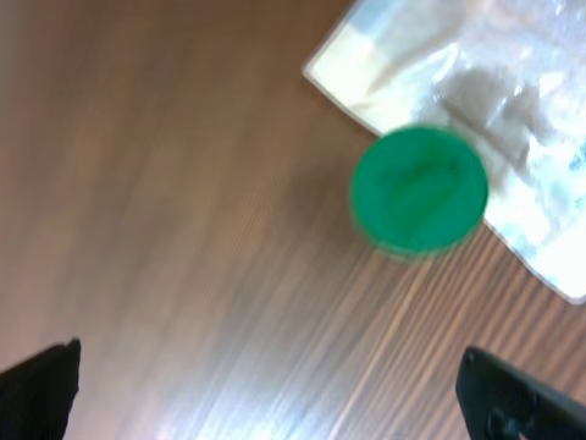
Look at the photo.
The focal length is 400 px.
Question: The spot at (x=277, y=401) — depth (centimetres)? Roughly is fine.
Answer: approximately 32 centimetres

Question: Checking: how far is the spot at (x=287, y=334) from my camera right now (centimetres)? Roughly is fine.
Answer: approximately 31 centimetres

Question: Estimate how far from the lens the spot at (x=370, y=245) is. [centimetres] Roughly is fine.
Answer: approximately 29 centimetres

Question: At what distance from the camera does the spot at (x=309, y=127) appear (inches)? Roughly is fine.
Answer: approximately 12 inches

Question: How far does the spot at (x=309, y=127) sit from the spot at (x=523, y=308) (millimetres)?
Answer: approximately 189 millimetres

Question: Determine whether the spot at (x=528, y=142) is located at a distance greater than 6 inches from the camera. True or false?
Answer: true

